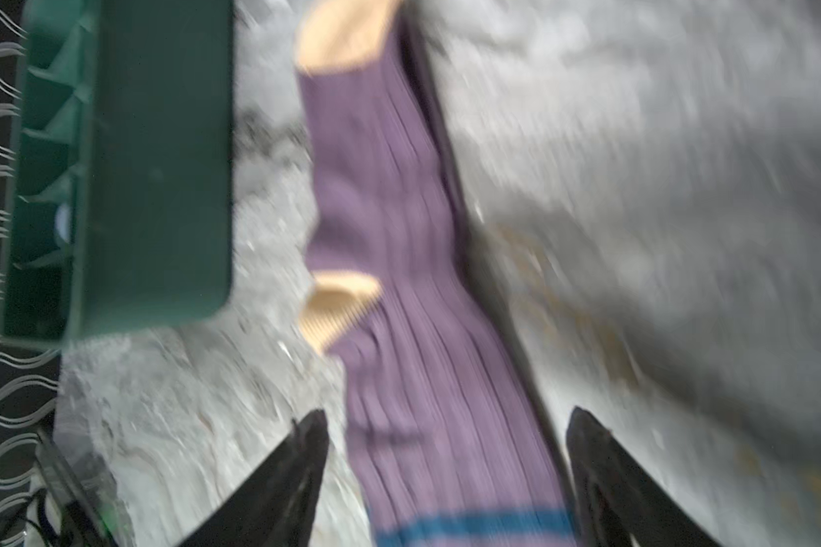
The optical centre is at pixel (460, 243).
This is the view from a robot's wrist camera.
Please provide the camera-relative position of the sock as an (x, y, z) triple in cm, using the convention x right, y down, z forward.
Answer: [0.2, 8.7, 14.0]
